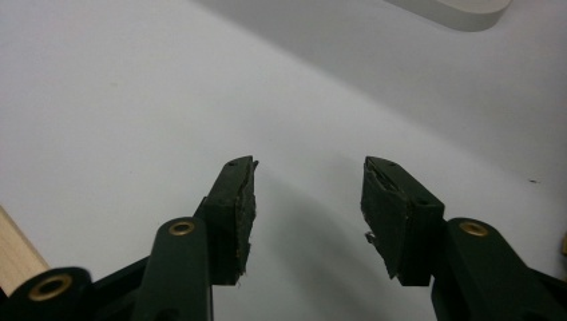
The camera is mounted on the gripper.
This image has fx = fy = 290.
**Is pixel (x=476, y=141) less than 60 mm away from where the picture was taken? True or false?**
false

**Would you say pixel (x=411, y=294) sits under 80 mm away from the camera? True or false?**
false

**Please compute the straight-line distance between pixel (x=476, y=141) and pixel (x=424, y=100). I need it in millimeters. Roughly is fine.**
31 mm

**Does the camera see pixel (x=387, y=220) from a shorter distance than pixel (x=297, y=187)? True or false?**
true

